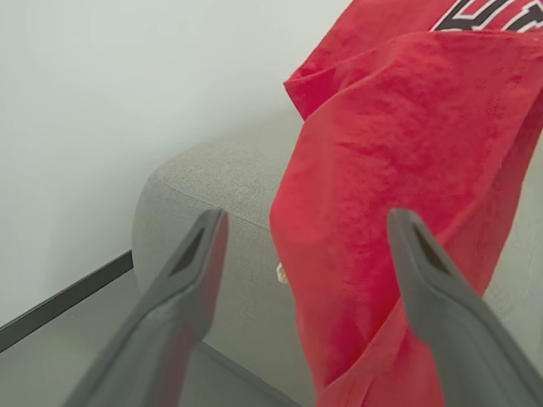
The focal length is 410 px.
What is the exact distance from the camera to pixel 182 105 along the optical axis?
33.72 inches

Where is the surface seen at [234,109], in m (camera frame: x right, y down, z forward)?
(-0.091, -0.235, 1.001)

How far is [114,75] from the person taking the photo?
0.702 m

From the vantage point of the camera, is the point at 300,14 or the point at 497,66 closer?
the point at 497,66

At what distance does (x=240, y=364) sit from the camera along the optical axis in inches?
23.01

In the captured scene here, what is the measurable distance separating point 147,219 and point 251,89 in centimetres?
54.4

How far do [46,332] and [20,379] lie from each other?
3.63 inches

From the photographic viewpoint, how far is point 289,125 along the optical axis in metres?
0.690

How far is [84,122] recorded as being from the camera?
69.5 cm

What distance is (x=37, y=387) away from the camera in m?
0.681

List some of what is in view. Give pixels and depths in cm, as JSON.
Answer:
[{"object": "seat", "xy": [217, 184], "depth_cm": 54.9}]

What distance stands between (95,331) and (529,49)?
0.806 metres

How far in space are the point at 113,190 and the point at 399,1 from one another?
704mm

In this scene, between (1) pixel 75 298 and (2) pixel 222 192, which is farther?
(1) pixel 75 298

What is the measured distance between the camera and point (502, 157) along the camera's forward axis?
0.512 ft

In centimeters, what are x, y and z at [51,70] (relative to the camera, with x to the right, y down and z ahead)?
(-32.5, -19.8, 61.4)

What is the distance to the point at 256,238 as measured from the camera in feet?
1.623

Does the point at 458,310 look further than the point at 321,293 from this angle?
No
